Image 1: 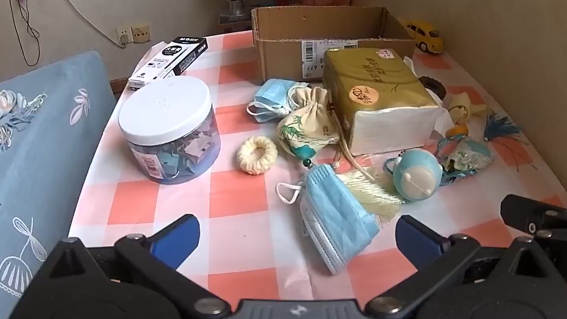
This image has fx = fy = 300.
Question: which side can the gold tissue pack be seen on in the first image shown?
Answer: Right

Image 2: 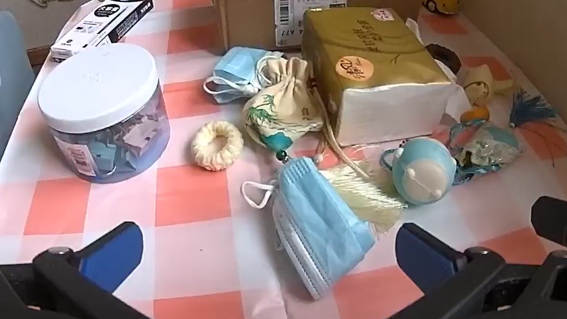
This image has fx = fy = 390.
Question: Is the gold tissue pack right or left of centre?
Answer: Right

